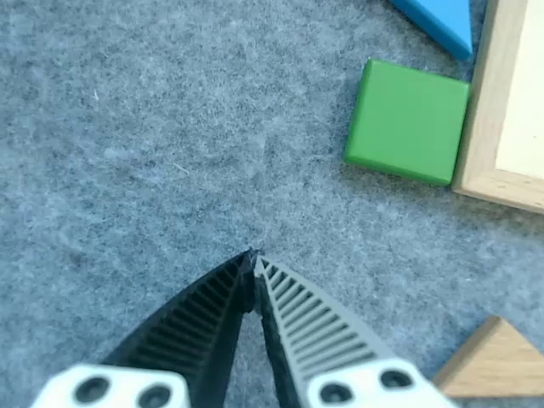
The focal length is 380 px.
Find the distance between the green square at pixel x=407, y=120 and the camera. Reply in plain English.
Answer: Roughly 12.6 cm.
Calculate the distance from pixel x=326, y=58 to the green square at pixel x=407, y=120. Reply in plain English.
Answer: roughly 3.7 cm
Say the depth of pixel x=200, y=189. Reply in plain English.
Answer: Estimated at 13.4 cm.
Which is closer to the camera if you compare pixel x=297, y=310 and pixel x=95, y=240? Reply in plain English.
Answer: Pixel x=297, y=310 is closer to the camera.
